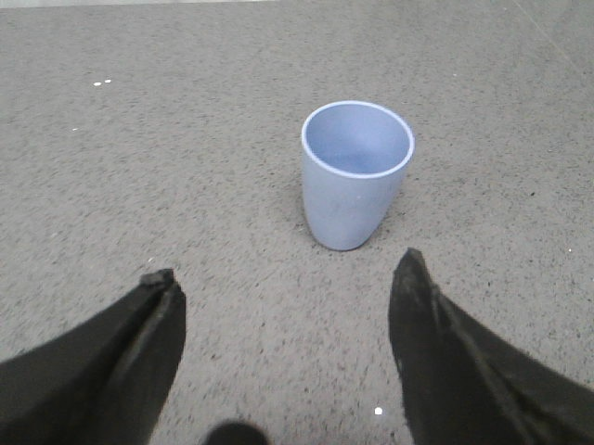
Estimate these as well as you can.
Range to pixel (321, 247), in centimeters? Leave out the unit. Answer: 38.5
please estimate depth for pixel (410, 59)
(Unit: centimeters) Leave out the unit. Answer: 57.4
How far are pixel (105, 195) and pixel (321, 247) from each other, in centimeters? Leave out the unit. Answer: 20.2
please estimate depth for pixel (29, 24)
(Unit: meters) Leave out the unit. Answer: 0.595
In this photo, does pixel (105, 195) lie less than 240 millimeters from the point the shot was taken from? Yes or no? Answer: no
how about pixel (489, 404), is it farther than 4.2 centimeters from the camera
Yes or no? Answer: yes
